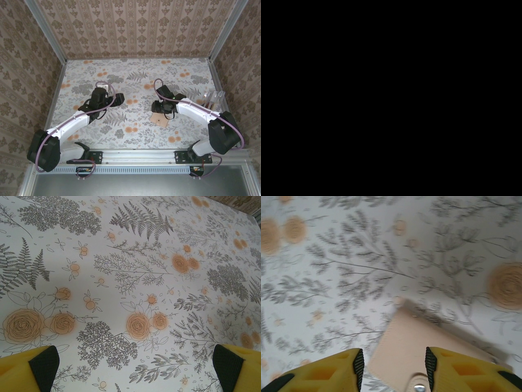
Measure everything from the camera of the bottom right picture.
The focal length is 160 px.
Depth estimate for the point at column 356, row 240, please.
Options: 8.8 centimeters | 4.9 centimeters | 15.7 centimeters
15.7 centimeters
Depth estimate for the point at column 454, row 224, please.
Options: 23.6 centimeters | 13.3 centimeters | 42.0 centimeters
13.3 centimeters
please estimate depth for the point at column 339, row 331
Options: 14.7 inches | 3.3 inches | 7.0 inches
7.0 inches
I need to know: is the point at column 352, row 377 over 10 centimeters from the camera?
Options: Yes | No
No
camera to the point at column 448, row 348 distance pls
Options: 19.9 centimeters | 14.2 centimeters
14.2 centimeters
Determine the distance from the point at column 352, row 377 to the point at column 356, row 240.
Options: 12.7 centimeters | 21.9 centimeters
12.7 centimeters
